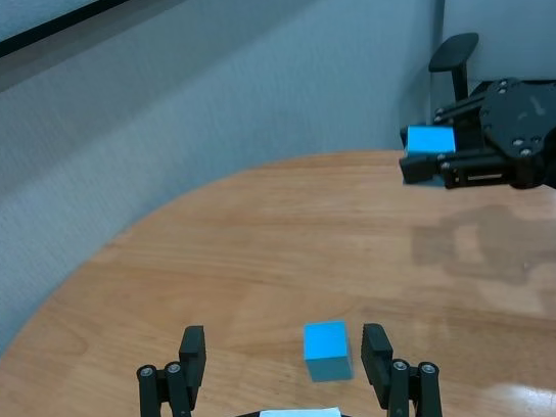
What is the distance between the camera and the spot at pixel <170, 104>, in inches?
21.9 inches.

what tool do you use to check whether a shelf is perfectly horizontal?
a spirit level

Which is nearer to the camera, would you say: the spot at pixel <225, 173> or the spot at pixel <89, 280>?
The spot at pixel <89, 280>.

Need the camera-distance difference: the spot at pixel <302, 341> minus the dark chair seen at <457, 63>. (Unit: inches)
-28.5 inches.

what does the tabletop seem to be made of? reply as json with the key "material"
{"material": "wood"}

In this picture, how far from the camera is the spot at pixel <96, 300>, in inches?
16.8 inches.

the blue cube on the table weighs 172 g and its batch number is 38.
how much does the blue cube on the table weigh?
the blue cube on the table weighs 172 g.

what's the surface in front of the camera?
a table with a curved edge

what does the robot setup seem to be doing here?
it looks like robot grippers are picking up and handling small blue cubes.

